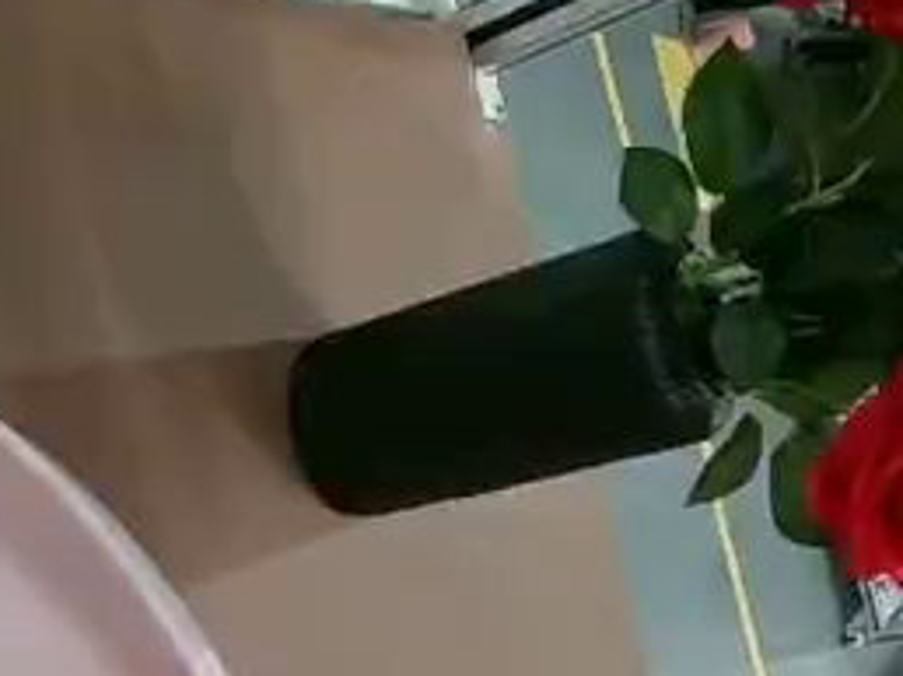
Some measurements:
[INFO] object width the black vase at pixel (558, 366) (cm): 8.9
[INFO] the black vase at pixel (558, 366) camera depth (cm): 57.1
